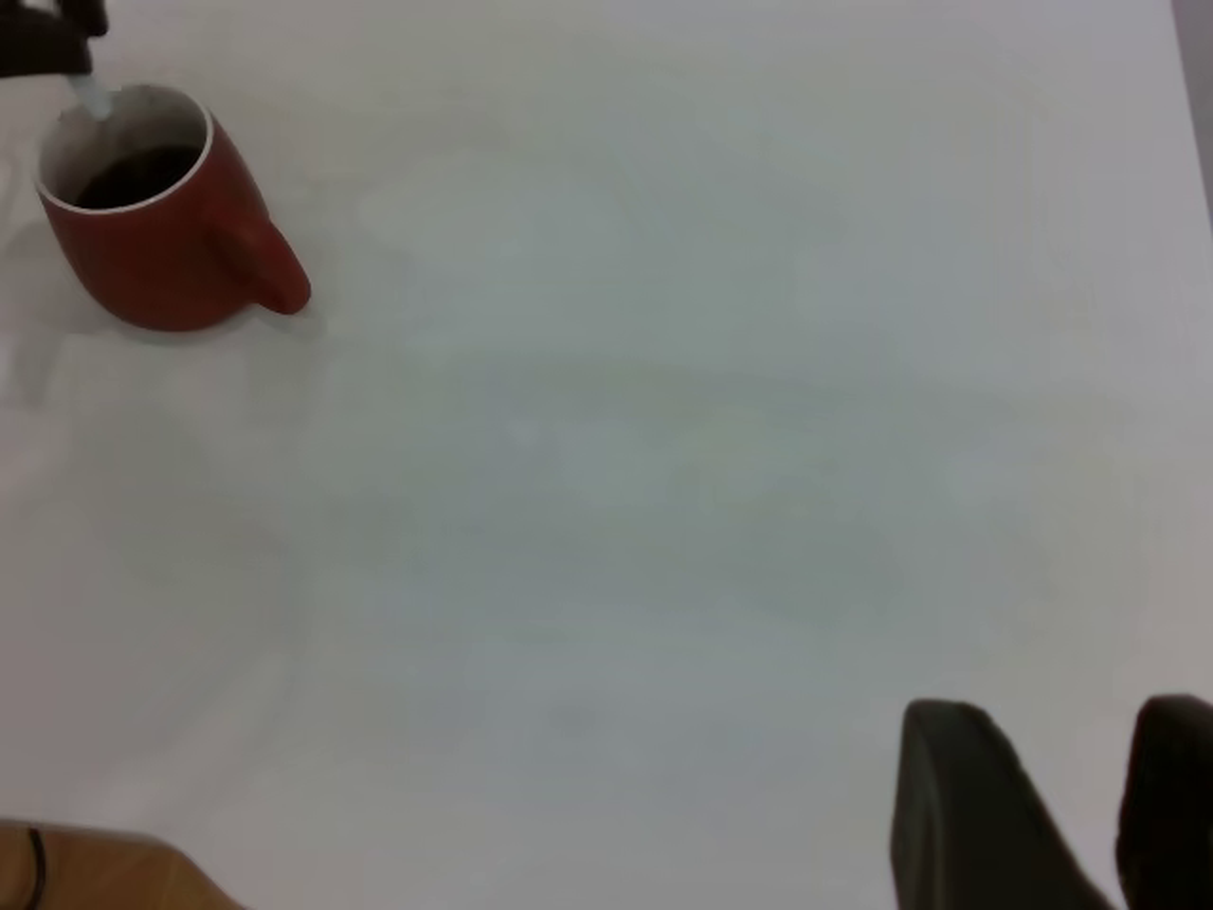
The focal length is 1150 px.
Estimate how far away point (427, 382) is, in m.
0.56
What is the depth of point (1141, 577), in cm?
50.9
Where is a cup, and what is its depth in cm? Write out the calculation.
Position in the image: (163, 249)
Opposite edges: (74, 270), (250, 173)
Apparent size = √((250 − 74)² + (270 − 173)²) = 201 px
Real size ≈ 9.3 cm
Distance from the camera = focal length × real size ÷ apparent size = 1150 × 9.3 ÷ 201 = 53.2 cm
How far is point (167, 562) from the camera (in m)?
0.52
